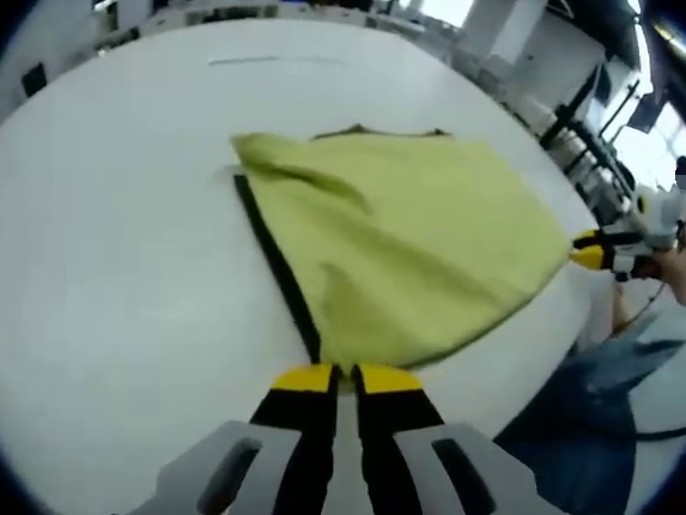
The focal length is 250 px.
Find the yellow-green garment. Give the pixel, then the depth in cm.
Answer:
(412, 246), 18.2 cm

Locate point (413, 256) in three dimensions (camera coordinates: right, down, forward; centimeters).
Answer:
(5.0, 0.0, 17.7)

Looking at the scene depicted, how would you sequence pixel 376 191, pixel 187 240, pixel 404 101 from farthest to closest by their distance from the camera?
pixel 404 101 → pixel 376 191 → pixel 187 240

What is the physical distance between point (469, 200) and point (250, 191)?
0.21 metres

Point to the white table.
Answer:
(107, 276)

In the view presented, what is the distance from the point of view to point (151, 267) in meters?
0.13

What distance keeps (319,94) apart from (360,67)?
0.19 m

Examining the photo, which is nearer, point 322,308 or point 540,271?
point 322,308

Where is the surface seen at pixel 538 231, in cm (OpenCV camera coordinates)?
(24.5, -3.2, 25.0)

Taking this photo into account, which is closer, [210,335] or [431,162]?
[210,335]

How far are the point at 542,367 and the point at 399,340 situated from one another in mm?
151

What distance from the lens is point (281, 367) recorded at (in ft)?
0.40

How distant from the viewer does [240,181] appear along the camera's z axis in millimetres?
178

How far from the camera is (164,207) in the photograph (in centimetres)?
15.0

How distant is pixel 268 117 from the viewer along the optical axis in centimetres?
22.9

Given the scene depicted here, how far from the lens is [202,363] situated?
4.39 inches

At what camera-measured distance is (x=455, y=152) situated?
0.27 m

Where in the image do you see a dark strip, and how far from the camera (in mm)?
(277,264), 152 mm

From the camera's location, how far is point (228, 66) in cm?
29.3

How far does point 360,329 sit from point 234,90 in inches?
12.32
